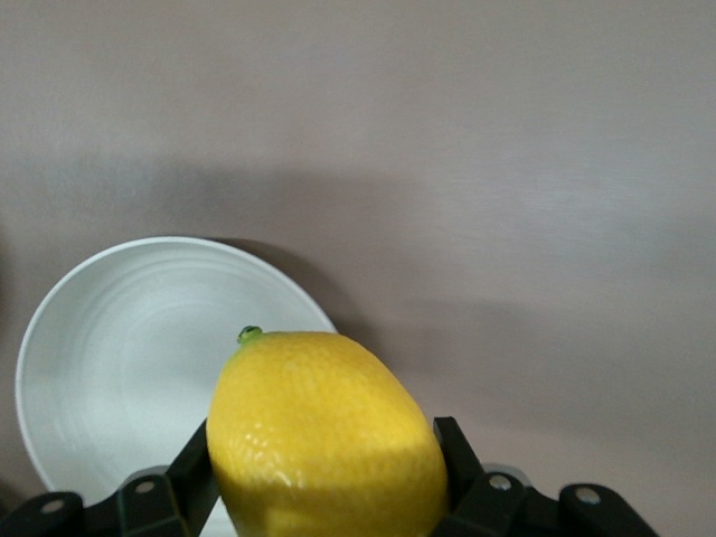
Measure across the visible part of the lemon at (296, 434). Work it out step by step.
True span ≈ 6.7 cm
Edges: (207, 434), (434, 434)
Apparent span = 434 - 207 = 227 px
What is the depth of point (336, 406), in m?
0.120
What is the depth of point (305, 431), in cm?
11.5
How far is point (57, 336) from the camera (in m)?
0.227
